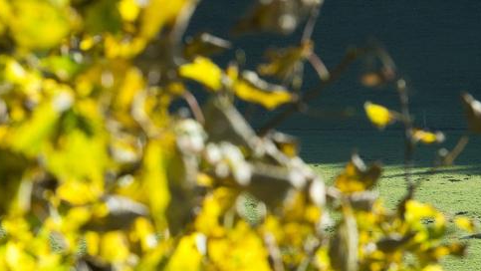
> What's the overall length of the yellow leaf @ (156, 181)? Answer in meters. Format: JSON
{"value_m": 0.11}
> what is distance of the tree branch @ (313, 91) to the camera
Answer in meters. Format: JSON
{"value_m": 2.63}
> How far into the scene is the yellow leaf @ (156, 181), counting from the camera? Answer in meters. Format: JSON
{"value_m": 2.23}
